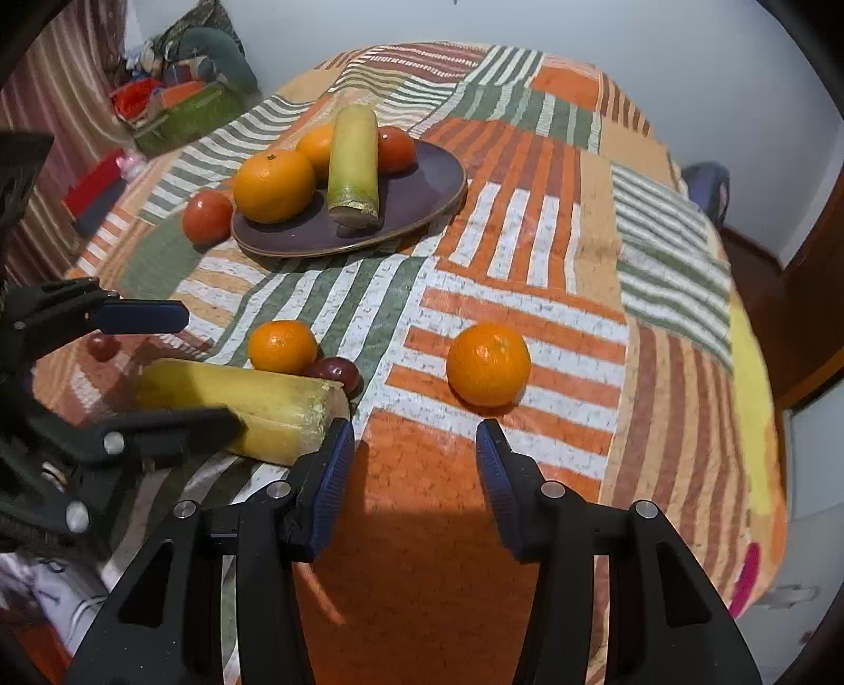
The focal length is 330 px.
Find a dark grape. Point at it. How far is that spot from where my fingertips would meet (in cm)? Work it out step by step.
Where the fingertips would meet: at (415, 439), depth: about 12.9 cm
Dark grape: at (338, 372), depth: about 14.3 cm
Forward = object depth - fingertip depth = 14.3 - 12.9 = 1.4 cm
Right of the fingertips: about -3.4 cm
Down from the fingertips: about -2.6 cm
Straight-line distance = sqrt(forward^2 + right^2 + down^2) = sqrt(1.4^2 + (-3.4)^2 + (-2.6)^2) = 4.5 cm
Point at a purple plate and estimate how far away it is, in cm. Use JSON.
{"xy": [422, 179], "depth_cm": 24.3}
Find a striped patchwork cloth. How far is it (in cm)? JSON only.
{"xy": [528, 264], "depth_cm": 19.5}
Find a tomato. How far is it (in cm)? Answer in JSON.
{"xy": [397, 149], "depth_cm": 23.7}
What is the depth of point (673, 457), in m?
0.122
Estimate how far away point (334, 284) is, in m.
0.187
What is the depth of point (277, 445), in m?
0.107
